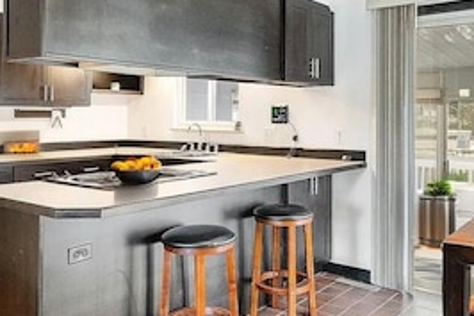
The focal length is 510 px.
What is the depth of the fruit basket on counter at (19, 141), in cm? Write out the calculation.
Endpoints: (0, 141), (40, 141)
True size ≈ 39.2 cm
Size in pixels = 40 − 0 = 40 px
Depth = focal length × true size ÷ size in pixels = 510 × 39.2 ÷ 40 = 499.8 cm
